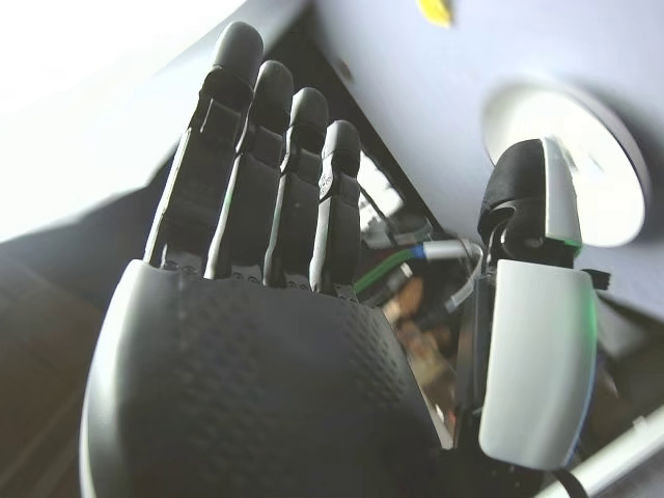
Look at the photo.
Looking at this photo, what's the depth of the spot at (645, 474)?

I'd estimate 43.3 centimetres.

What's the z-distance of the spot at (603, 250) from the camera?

I'd say 38.6 centimetres.

